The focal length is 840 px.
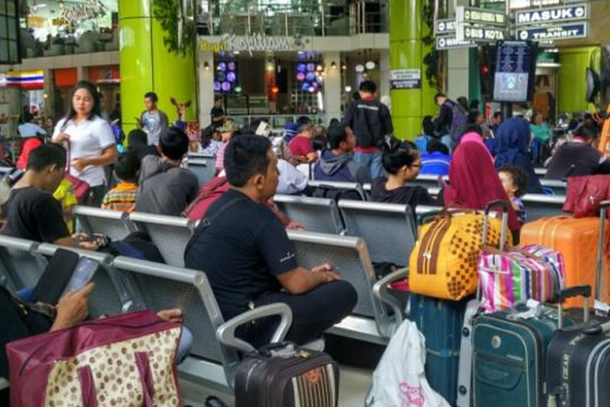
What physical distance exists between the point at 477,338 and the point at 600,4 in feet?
70.7

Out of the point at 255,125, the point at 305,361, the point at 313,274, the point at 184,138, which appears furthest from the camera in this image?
the point at 255,125

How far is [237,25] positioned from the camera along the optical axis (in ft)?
99.6

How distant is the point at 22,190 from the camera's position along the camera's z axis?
4.51m

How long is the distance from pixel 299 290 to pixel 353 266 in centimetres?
53

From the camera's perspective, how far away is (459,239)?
12.2 ft

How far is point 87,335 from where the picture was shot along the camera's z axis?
8.49 feet

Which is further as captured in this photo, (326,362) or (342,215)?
(342,215)

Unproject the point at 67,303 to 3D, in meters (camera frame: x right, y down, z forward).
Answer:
(-0.81, 0.34, 2.85)

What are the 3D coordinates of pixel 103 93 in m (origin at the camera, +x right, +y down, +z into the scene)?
(-8.17, -4.46, 33.77)

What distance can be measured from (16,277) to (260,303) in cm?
158

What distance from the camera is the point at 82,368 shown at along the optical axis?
254cm

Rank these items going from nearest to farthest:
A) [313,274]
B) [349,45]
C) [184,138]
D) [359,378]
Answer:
[313,274], [359,378], [184,138], [349,45]

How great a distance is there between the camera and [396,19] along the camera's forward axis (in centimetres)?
1975

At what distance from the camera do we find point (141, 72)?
14.6 m

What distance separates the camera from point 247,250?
3.66 metres

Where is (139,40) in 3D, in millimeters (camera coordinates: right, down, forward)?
(-2873, -2830, 14525)

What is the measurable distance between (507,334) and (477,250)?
0.57m

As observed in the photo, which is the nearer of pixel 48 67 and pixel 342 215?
pixel 342 215

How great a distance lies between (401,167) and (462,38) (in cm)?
957

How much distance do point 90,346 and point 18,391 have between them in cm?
25

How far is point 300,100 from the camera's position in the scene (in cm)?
3619

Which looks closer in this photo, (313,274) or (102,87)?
(313,274)
